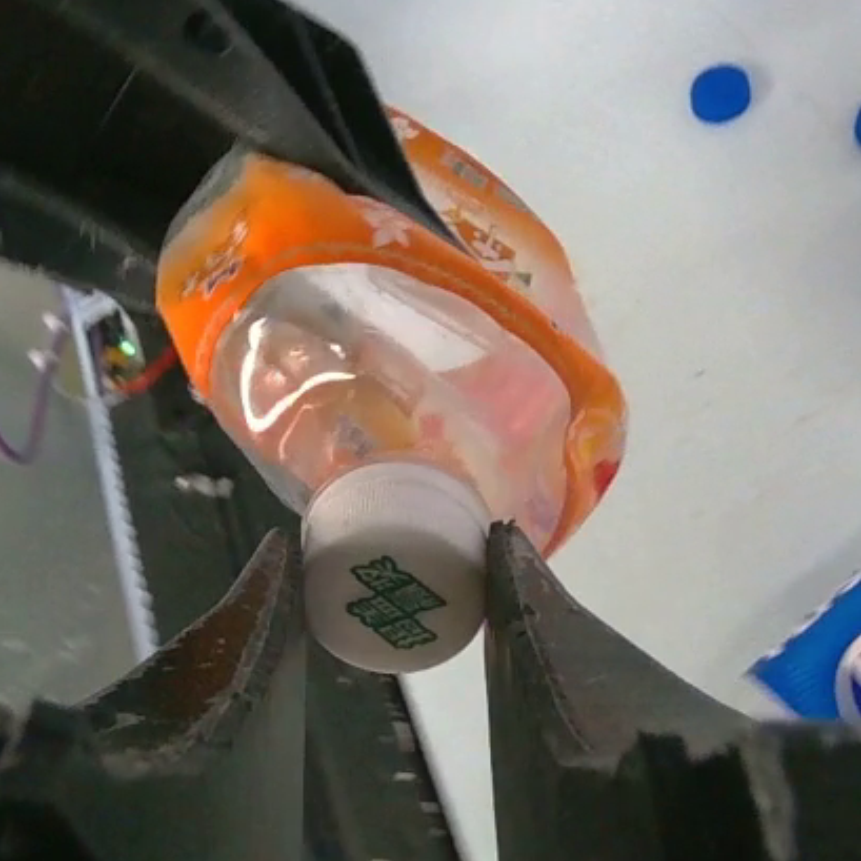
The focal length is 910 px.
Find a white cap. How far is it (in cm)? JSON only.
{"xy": [394, 531], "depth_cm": 12.9}
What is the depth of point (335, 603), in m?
0.133
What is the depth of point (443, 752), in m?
0.415
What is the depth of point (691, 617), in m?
0.394
